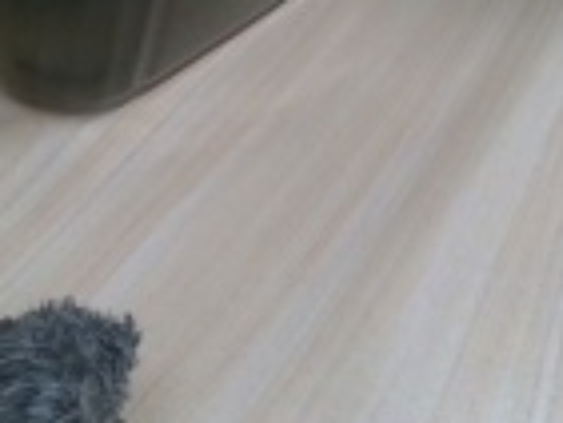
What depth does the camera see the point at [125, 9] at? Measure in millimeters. 225
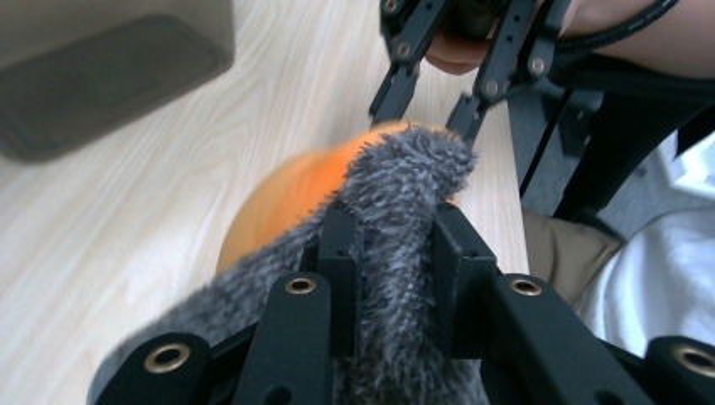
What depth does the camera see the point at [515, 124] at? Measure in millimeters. 1362
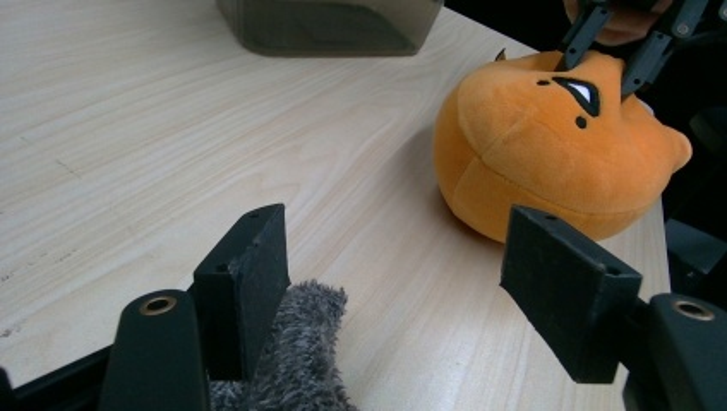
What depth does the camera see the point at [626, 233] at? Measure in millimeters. 278
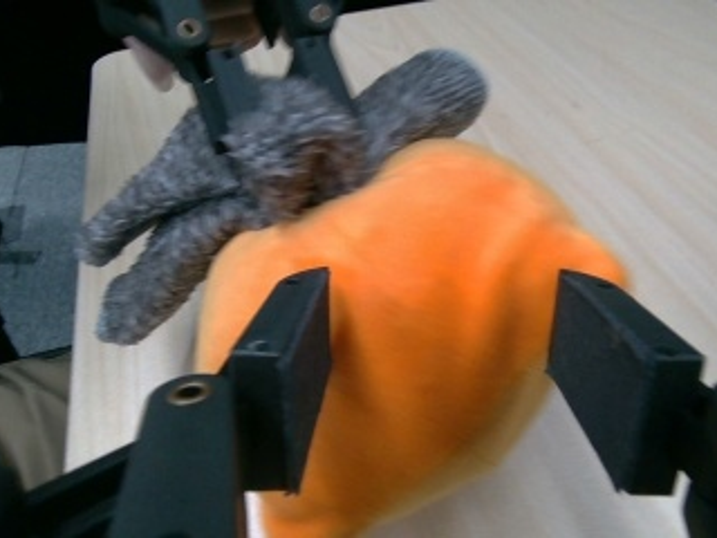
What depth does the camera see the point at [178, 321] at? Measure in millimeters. 247
